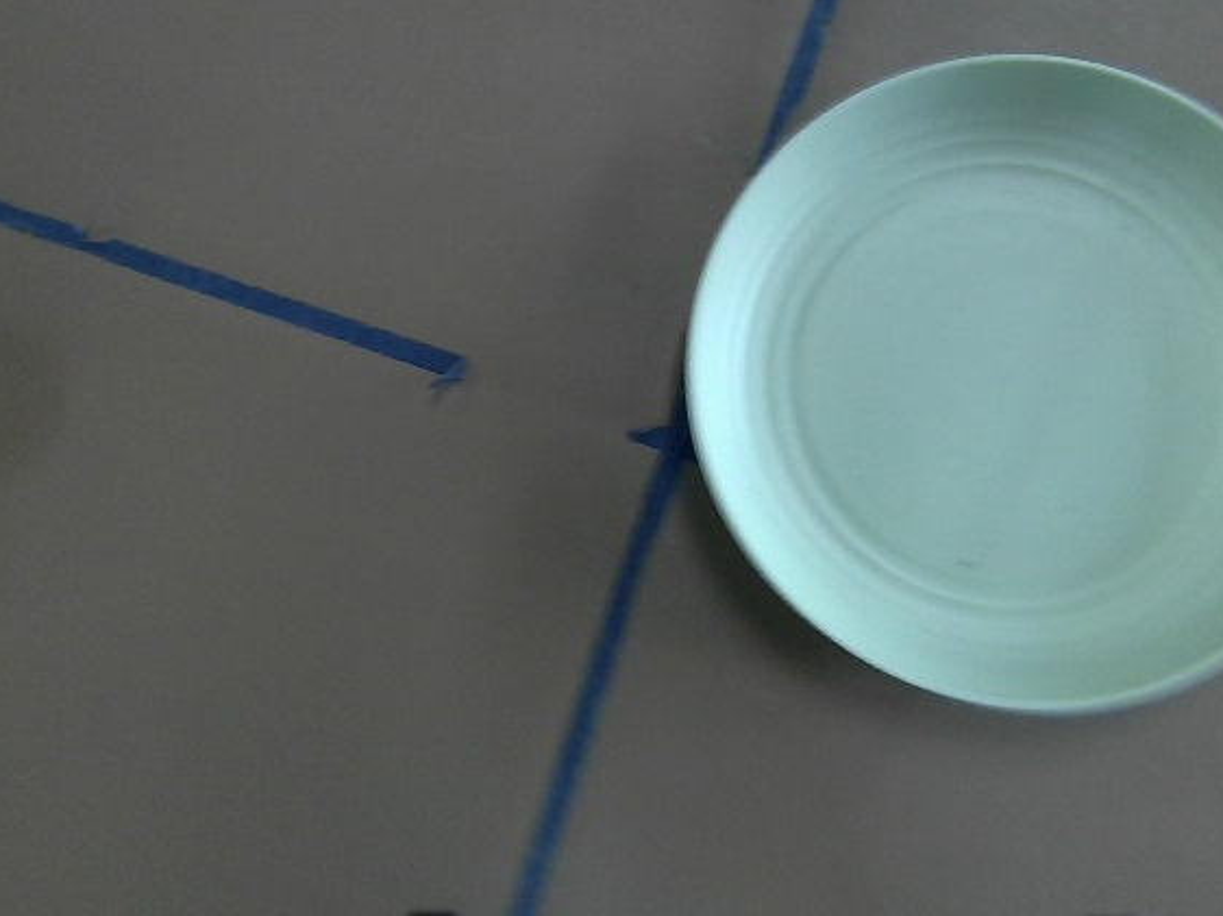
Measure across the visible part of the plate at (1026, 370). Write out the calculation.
True span ≈ 22.7 cm
Edge pixels: (1028, 57), (1028, 708)
Apparent span = 708 − 57 = 651 px
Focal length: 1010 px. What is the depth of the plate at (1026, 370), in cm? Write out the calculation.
Depth = focal length × true span / apparent span = 1010 × 22.7 / 651 = 35.2 cm
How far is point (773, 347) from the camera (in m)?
0.380
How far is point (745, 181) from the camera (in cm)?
40.1
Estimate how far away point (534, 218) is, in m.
0.410
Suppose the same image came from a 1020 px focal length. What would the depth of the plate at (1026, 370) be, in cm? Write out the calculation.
Depth = focal length × true span / apparent span = 1020 × 22.7 / 651 = 35.6 cm
